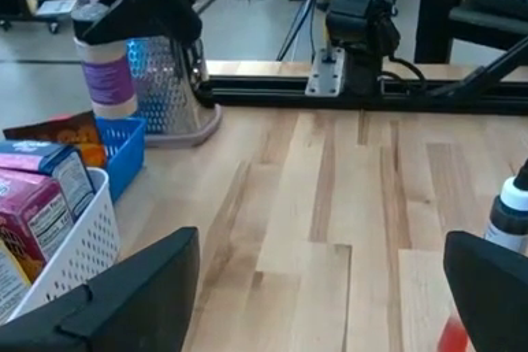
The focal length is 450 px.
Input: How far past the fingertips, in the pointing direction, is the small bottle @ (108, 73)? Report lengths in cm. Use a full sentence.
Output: The fingertips would draw even with the small bottle @ (108, 73) after a forward move of 38.1 cm.
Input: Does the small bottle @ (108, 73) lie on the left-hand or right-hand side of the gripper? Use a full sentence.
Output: Relative to the gripper, the small bottle @ (108, 73) is on the left.
